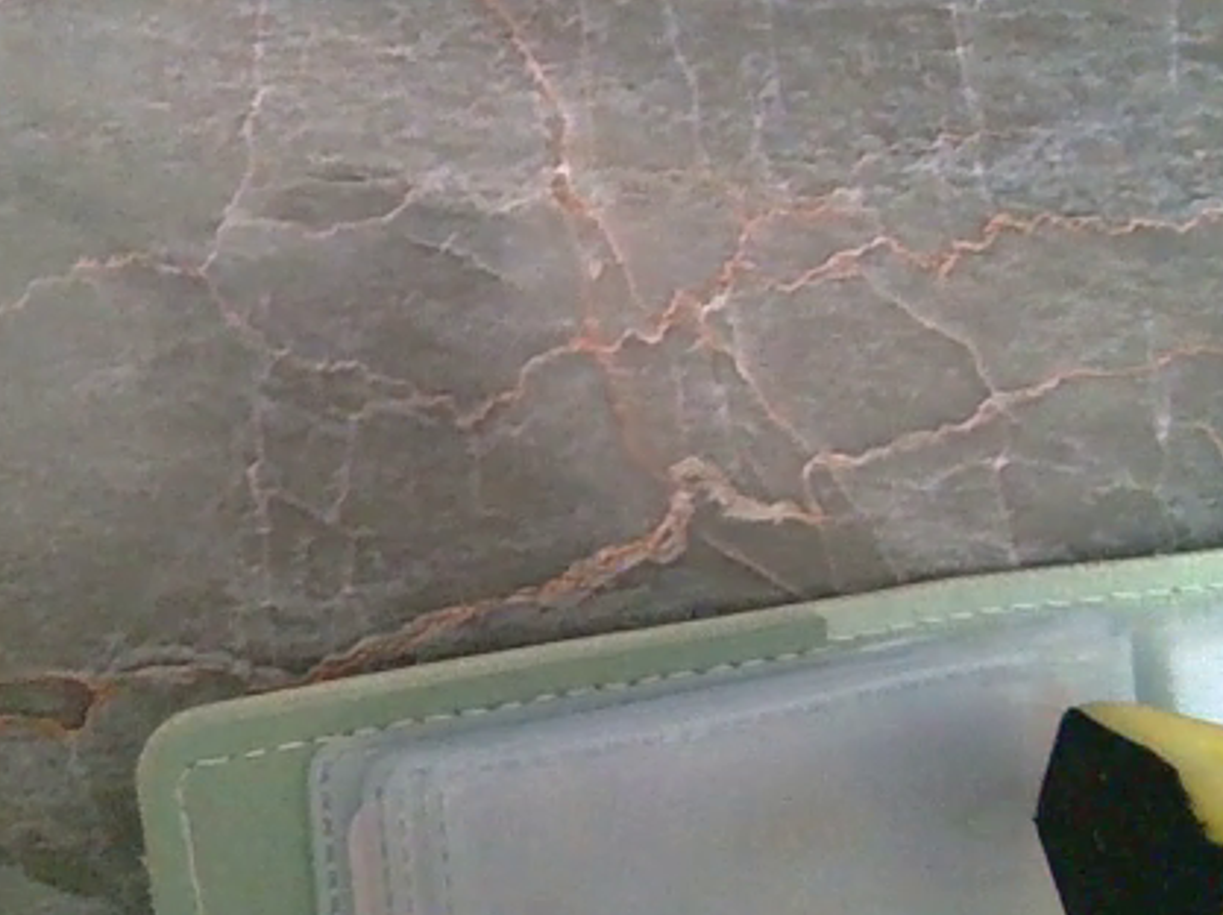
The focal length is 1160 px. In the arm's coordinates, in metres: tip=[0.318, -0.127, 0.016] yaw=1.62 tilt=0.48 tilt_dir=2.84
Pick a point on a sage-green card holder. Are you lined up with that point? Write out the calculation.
Sage-green card holder: pixel (740, 822)
Going straight down, the gripper lands at: (473, 762)
Offset right in the picture ≈ 0.023 m
Offset up in the picture ≈ -0.006 m
Picture right, in the arm's axes = (cos(yaw), sin(yaw)) = (cos(1.62), sin(1.62)) = (-0.049, 0.999)
Picture up, in the arm's axes = (-sin(yaw), cos(yaw)) = (-0.999, -0.049)
Move = offset right × picture right + offset up × picture up = 0.023 × (-0.049, 0.999) + (-0.006) × (-0.999, -0.049) = (0.005, 0.023) m
Target = tip + move = (0.318, -0.127) + (0.005, 0.023) = (0.323, -0.104) m
Distance to move = √(0.005² + 0.023²) = 0.024 m
Lined up (within 0.02 m)? 0.024 ≥ 0.02, so no
